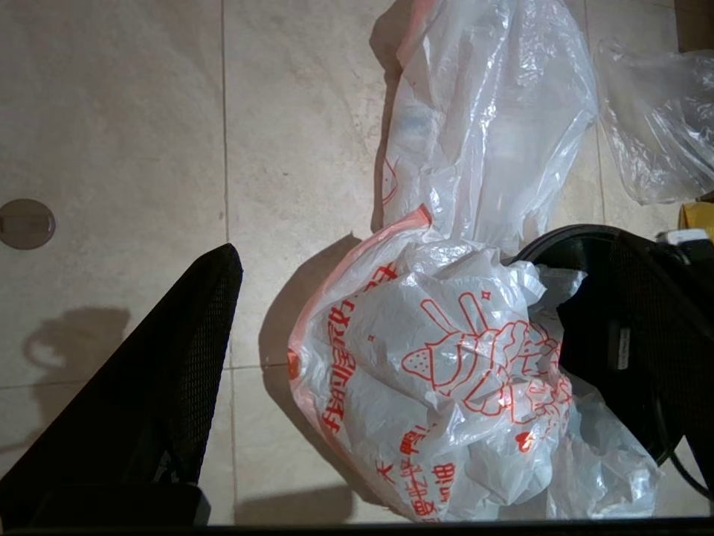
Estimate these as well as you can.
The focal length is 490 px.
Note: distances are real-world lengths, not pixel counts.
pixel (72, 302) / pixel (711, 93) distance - 38.7 in.
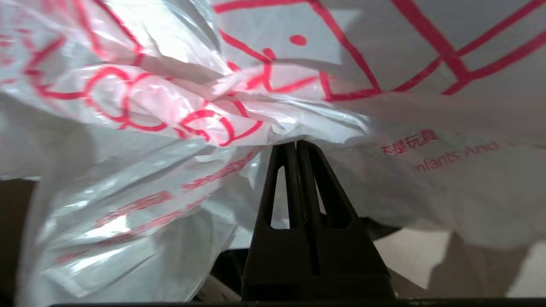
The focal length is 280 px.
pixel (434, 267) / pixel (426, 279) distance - 1.3 in.
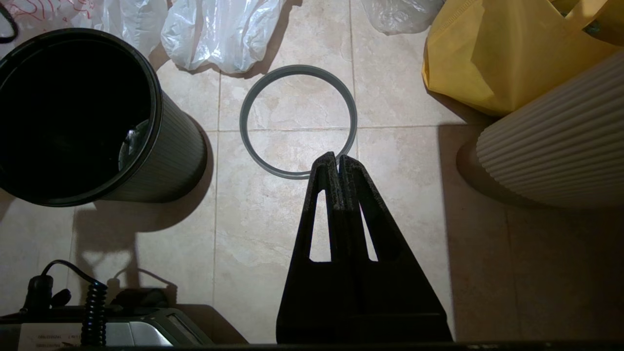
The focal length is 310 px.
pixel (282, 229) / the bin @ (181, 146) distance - 10.2 in.
